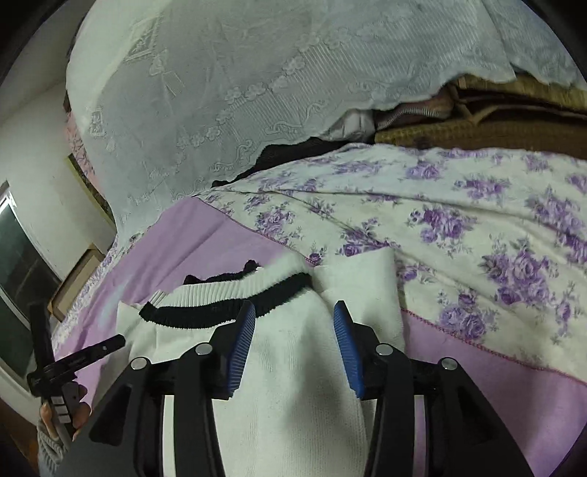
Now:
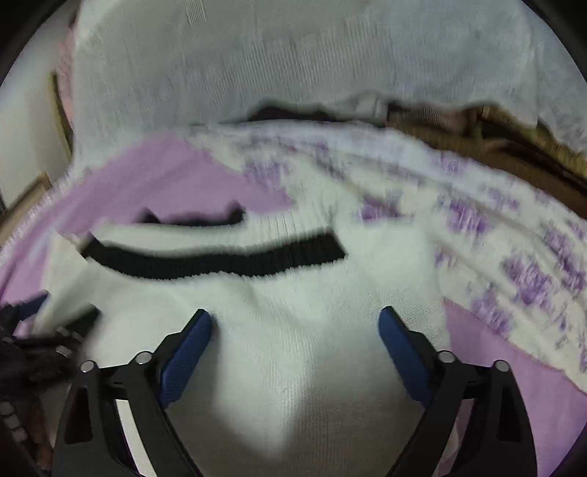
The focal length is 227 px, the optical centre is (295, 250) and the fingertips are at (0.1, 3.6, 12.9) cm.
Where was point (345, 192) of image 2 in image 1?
[331, 230]
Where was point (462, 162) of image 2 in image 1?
[439, 162]
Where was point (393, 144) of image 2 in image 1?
[373, 166]
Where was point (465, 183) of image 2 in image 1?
[438, 187]
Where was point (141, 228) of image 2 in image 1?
[181, 288]
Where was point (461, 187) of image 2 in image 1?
[433, 195]
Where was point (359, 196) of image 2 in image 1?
[342, 232]
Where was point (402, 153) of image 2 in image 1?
[379, 175]
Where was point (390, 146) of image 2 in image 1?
[370, 170]
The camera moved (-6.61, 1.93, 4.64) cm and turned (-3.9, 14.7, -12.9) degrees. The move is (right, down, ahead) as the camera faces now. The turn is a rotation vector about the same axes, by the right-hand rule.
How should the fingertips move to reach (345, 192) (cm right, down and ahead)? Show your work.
Match in image 1: (331, 230)
Lens distortion: small
With the camera's turn undone = (331, 230) rotated by (3.9, -14.7, 12.9) degrees = (278, 217)
Parallax in x = 278 - 345 = -67 px
Pixels from centre = 278 - 295 = -17 px
Depth = (focal length * move right - pixels from centre * move ahead) / parallax = (227 * (-6.61) - (-17) * 4.64) / (-67) = (-1500.47 - (-78.88)) / (-67) = -1421.59 / (-67) = 21.2 cm
Right of the camera: about 4.8 cm
Down from the camera: about -5.6 cm
Offset = (right, down, depth) - fingertips = (4.8, -5.6, 21.2) - (0.1, 3.6, 12.9) = (4.7, -9.2, 8.3) cm
Between the fingers? no
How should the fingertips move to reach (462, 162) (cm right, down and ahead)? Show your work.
Match in image 1: (439, 162)
Lens distortion: too large to triangulate
Depth by eye: about 20.4 cm
Right of the camera: about 20.3 cm
Down from the camera: about -10.7 cm
Offset = (right, down, depth) - fingertips = (20.3, -10.7, 20.4) - (0.1, 3.6, 12.9) = (20.2, -14.3, 7.5) cm
Between the fingers? no
